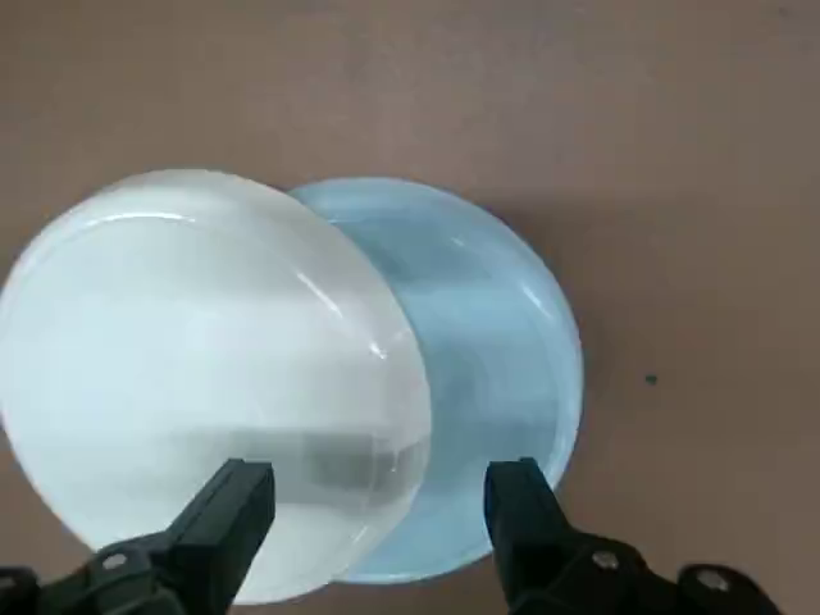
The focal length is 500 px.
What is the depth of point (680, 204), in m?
0.195
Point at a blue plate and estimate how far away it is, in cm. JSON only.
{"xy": [493, 347], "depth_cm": 18.8}
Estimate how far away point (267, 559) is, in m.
0.188
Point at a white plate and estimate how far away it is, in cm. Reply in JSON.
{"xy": [194, 372], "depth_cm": 17.0}
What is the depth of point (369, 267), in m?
0.175
